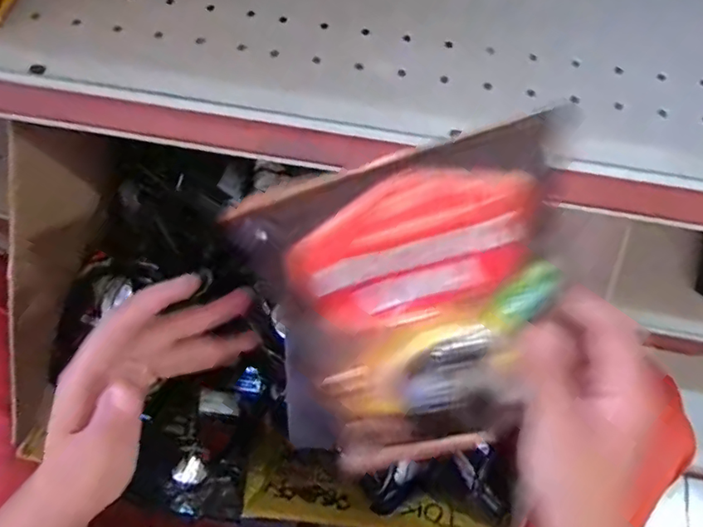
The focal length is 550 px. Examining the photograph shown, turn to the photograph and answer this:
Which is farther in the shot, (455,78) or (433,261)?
(455,78)

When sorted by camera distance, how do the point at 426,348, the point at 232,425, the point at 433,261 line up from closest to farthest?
the point at 433,261
the point at 426,348
the point at 232,425

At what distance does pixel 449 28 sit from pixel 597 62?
0.294 feet

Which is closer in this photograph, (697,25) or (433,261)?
(433,261)

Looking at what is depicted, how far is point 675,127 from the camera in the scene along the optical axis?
1.021 ft

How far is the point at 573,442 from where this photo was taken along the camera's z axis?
11.15 inches

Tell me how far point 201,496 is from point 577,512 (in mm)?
265

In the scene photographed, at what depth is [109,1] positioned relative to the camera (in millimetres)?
320

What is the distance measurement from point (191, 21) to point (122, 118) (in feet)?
0.234

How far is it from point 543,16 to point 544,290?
7.20 inches

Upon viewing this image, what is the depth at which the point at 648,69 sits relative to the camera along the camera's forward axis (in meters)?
0.326

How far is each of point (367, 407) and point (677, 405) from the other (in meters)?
0.353

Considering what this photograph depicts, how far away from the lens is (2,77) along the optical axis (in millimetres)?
309

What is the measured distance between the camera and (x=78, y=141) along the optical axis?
0.460 m

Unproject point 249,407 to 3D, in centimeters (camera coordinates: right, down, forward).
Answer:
(-9.1, 12.8, 48.3)

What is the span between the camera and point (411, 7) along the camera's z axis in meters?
0.331

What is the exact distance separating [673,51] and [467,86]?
0.131 meters

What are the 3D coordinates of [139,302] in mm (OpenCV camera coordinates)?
(-102, 19, 259)

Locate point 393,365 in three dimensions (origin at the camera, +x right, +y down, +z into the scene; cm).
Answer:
(2.0, 4.9, 26.1)

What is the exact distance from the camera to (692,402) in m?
0.947

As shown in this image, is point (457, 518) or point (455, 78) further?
point (457, 518)

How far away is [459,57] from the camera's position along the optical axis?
1.056ft

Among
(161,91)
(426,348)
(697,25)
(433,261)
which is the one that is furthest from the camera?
(697,25)
